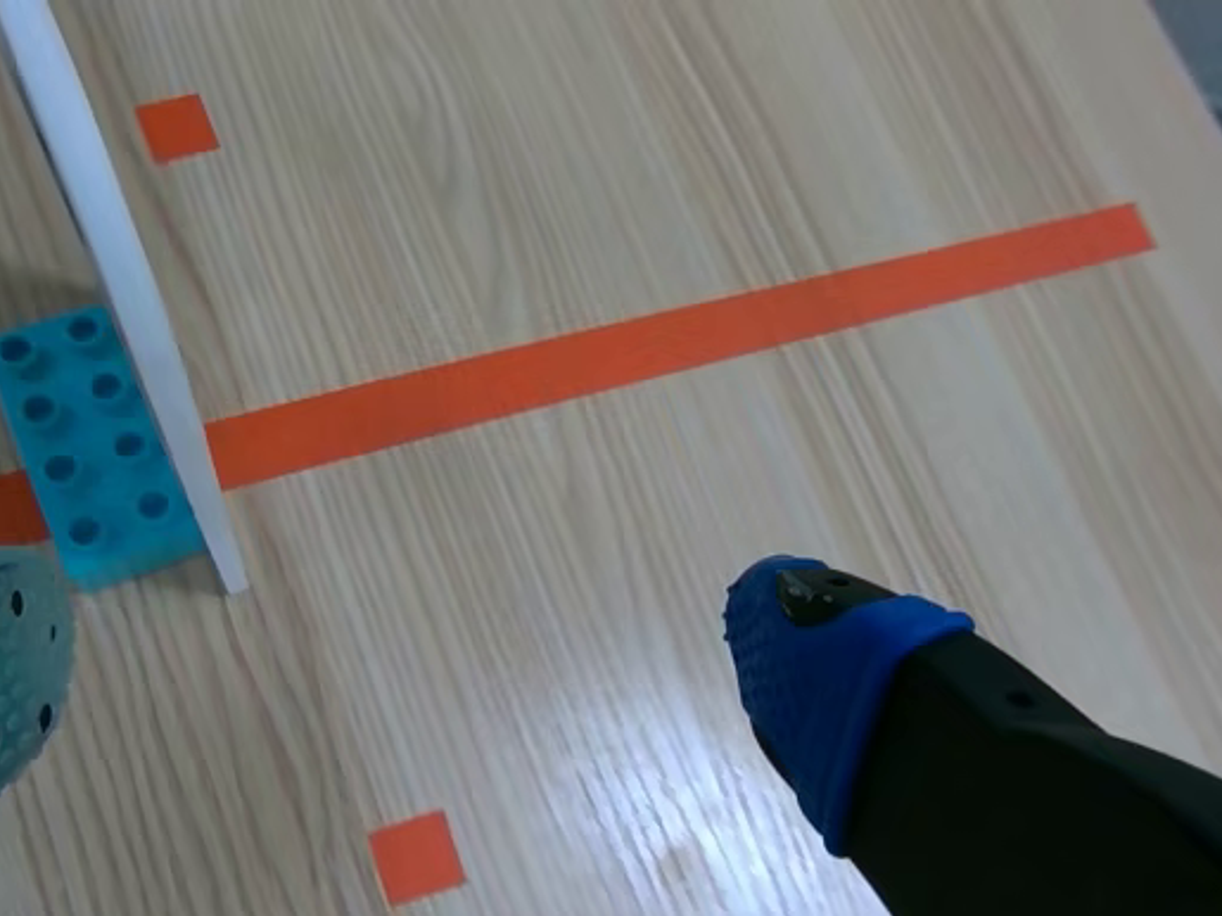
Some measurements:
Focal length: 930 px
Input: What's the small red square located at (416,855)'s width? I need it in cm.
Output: 2.0 cm
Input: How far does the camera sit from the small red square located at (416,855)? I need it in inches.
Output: 9.3 in
